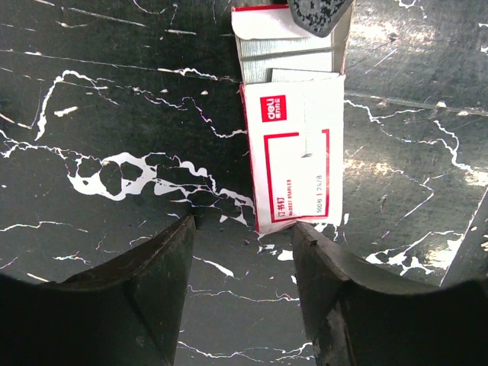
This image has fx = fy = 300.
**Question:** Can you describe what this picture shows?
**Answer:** Two dark gripper fingers reach toward a small red-and-white deli box on a black surface with white marble-like veins, with a dark object at the top edge.

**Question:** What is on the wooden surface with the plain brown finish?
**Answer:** The surface isn't plain brown; it's black with white marble-like veins, and a small packaged box sits on it.

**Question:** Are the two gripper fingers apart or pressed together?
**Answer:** Apart

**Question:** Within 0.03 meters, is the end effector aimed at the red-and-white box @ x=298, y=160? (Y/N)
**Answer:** N

